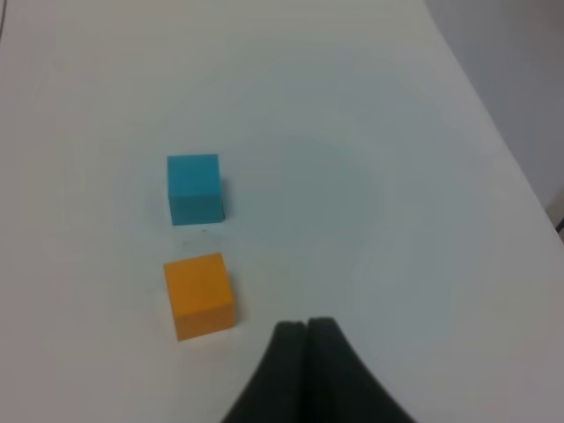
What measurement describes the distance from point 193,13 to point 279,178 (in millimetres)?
264

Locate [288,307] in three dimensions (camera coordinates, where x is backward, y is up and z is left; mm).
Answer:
(-401, -71, -3)

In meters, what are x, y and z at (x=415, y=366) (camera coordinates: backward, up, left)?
(-0.381, -0.108, -0.093)

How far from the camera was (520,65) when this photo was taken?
532 mm

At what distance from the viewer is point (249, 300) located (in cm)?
40.2

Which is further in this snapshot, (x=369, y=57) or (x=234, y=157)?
(x=369, y=57)

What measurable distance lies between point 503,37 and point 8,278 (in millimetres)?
505

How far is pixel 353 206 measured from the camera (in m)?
0.467

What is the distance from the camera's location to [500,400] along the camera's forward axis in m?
0.371

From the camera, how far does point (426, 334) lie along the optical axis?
397 millimetres

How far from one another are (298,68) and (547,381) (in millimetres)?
379

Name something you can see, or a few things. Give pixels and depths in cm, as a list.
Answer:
- orange cube (200, 295): 35.4 cm
- blue cube (195, 189): 41.2 cm

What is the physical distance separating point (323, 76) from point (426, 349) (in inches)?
12.31

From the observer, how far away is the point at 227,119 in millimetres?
521

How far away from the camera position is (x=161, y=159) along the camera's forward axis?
0.482 m

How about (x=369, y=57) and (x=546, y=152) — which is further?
(x=369, y=57)

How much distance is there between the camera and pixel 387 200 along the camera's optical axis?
47.5 cm

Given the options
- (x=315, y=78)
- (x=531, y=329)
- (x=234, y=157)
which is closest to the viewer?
(x=531, y=329)
